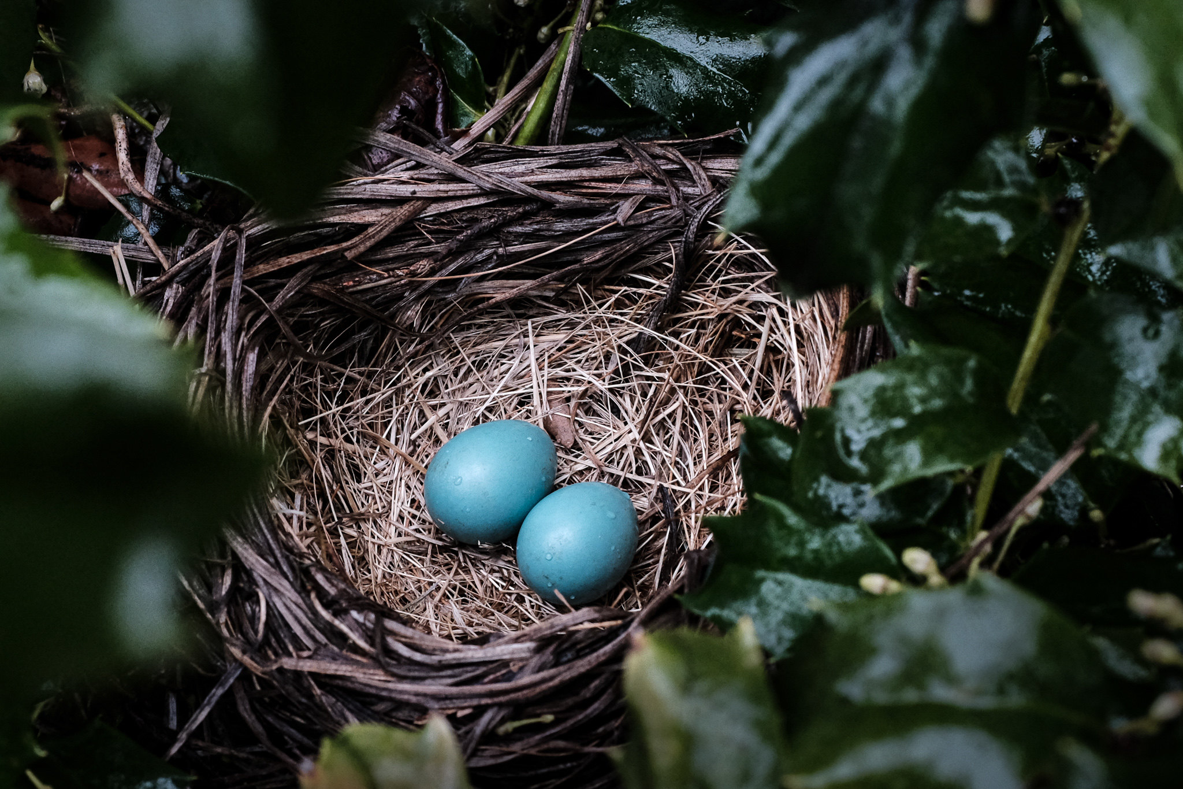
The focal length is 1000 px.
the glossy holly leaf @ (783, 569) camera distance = 20.9 cm
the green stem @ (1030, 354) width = 0.3 cm
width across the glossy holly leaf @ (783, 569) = 3.0 cm
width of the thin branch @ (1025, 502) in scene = 0.2 cm
